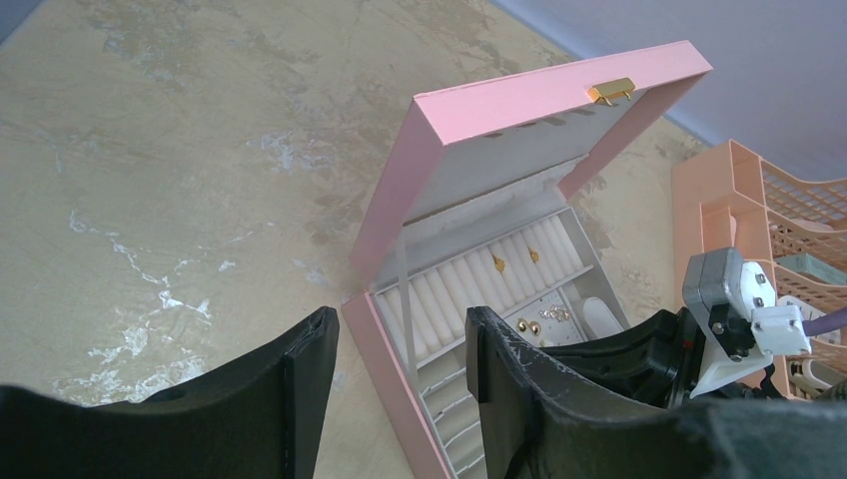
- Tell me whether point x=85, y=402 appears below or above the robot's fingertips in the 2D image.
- Below
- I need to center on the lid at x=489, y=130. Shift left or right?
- Right
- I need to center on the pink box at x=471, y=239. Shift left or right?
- Right
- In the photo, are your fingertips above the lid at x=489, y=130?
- No
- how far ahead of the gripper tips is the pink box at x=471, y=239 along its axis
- ~167 mm
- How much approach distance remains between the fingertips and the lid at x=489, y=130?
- ~80 mm
